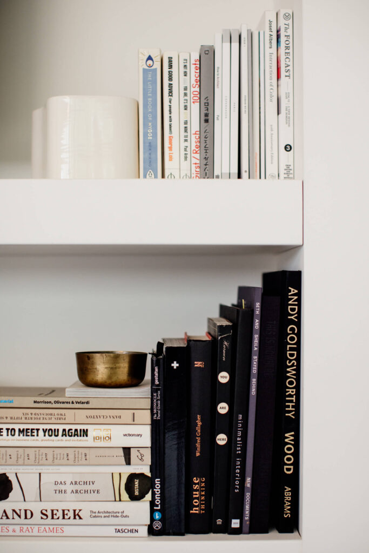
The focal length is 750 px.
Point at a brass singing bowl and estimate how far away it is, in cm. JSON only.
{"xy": [111, 368], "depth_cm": 94.3}
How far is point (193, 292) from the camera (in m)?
1.13
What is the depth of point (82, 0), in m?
1.14
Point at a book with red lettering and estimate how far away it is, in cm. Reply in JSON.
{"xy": [199, 435], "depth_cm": 90.5}
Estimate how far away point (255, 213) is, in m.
0.90
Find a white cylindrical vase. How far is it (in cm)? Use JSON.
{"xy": [92, 137], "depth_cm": 92.9}
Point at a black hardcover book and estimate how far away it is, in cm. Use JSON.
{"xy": [287, 399], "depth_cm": 90.0}
